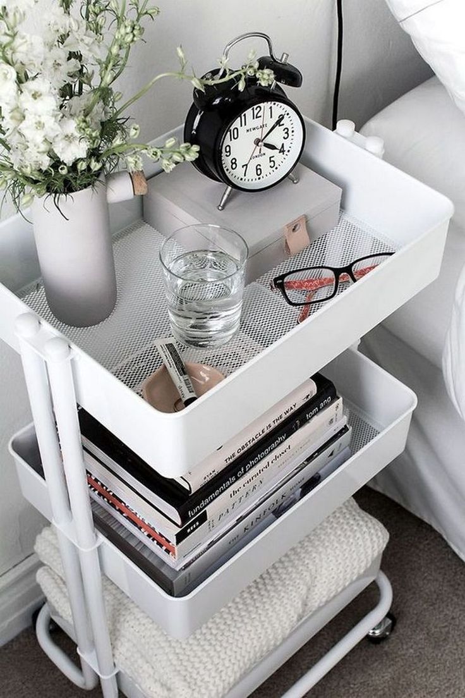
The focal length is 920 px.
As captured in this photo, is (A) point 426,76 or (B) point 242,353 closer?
(B) point 242,353

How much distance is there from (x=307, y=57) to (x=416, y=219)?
1.20 ft

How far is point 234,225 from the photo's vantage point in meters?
0.89

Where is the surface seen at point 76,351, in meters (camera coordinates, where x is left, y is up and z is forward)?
(0.13, 0.00, 0.74)

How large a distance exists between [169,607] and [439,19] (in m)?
0.72

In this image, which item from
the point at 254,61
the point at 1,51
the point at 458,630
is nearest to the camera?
the point at 1,51

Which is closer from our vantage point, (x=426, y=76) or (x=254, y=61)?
(x=254, y=61)

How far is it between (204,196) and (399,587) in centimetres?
78

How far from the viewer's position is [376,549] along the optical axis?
1181mm

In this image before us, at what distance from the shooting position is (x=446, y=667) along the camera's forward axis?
1.33 metres

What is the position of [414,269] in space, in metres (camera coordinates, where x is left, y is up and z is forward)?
(-0.18, 0.08, 0.89)

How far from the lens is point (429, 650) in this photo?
1350mm

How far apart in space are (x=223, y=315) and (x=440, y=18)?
0.48m

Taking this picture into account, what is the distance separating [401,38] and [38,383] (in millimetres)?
812

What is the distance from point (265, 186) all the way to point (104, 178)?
0.66 ft

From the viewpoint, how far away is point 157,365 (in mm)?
832

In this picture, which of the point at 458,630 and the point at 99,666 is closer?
the point at 99,666

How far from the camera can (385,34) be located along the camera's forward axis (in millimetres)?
1288

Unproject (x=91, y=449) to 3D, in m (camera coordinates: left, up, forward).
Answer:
(0.14, -0.10, 0.94)

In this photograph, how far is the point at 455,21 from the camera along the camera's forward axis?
3.43ft

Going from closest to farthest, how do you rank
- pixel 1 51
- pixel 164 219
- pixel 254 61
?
pixel 1 51
pixel 254 61
pixel 164 219

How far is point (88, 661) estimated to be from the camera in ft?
3.79

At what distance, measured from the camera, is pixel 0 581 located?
4.35 feet
